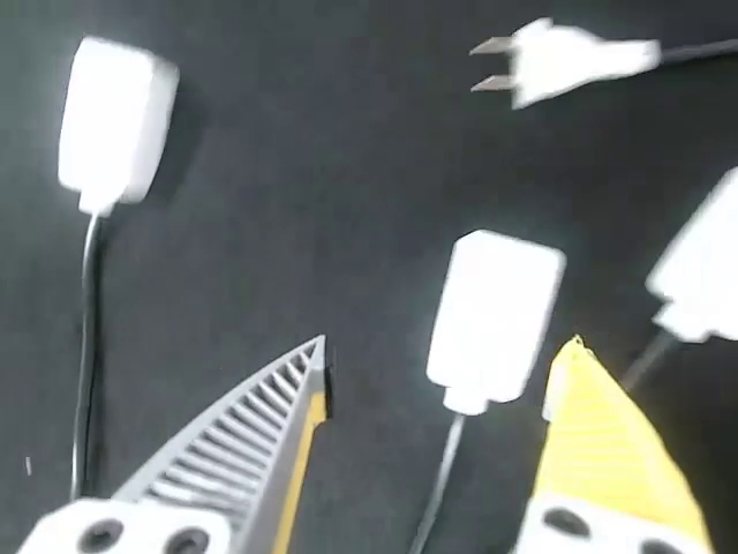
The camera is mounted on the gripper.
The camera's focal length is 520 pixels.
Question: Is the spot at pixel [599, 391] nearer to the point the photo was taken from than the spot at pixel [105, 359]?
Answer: Yes.

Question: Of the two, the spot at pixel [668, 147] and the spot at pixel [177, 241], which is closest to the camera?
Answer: The spot at pixel [668, 147].

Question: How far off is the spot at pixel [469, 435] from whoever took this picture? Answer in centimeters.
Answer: Roughly 18.9cm.

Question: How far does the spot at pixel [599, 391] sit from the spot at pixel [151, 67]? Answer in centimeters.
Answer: Roughly 18.3cm.

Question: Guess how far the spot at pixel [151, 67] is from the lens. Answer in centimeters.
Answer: Roughly 19.5cm.

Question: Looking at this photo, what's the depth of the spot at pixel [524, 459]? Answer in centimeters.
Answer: Roughly 18.6cm.

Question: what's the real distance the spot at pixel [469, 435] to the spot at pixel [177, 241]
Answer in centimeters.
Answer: Roughly 13.4cm.

